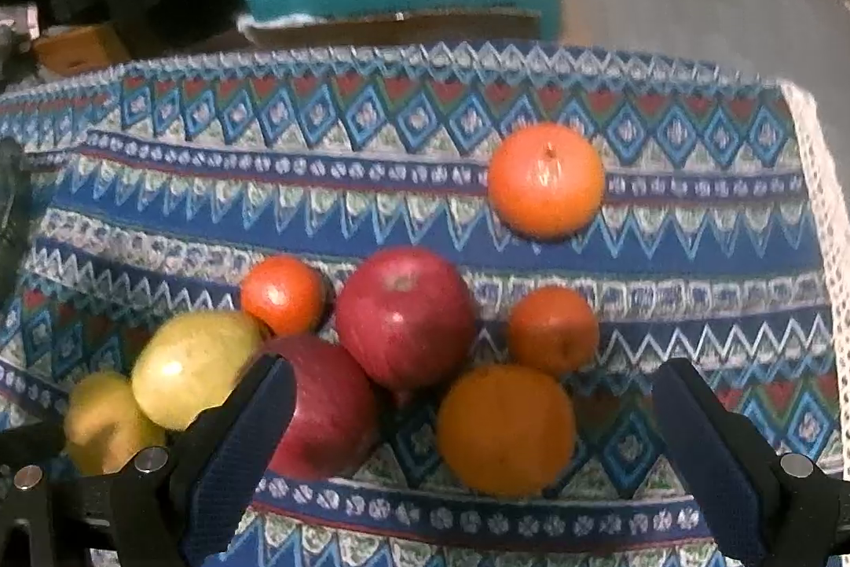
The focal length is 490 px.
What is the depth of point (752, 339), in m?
0.24
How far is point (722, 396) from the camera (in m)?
0.23
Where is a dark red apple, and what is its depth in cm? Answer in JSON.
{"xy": [406, 321], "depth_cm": 21.2}
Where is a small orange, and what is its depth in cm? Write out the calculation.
Location: (555, 335)
Endpoints: (507, 331), (599, 331)
Size in pixels = 599 - 507 = 92 px
Physical size ≈ 4.5 cm
Distance from the camera = focal length · physical size / size in pixels = 490 · 4.5 / 92 = 24.0 cm
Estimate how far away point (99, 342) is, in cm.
25.1
